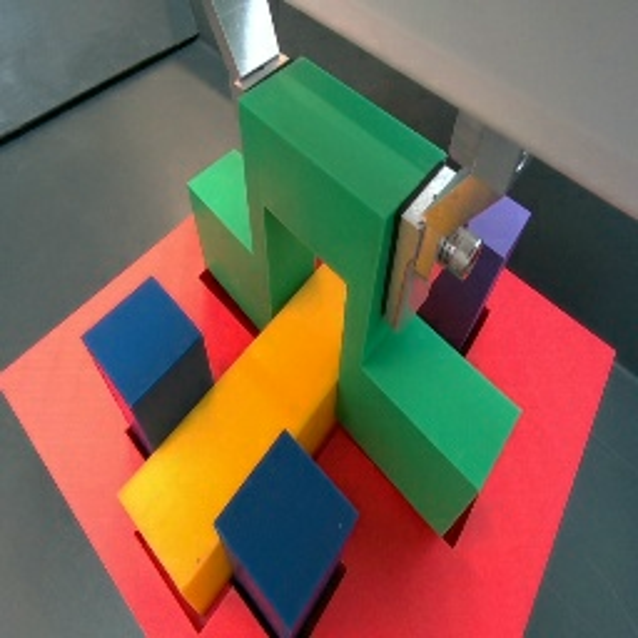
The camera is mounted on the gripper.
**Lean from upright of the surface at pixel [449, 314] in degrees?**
Around 0°

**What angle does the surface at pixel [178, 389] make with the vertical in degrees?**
Around 2°

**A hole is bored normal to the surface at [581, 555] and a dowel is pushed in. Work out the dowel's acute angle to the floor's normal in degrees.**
Around 0°

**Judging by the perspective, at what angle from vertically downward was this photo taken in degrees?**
Around 36°

